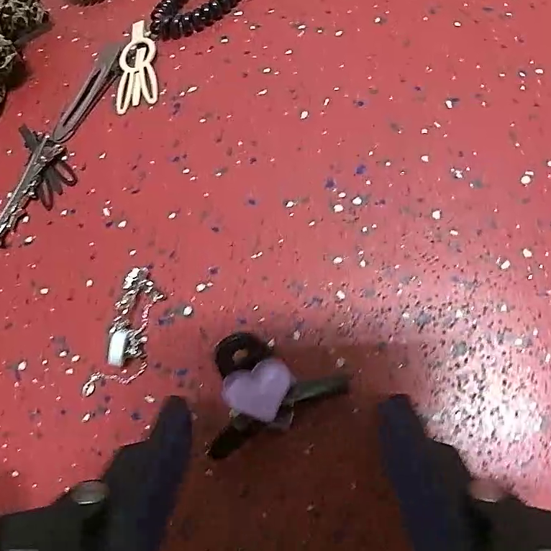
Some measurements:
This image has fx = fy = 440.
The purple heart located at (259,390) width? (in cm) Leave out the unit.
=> 1.5
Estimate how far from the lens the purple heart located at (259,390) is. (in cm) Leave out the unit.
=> 11.6
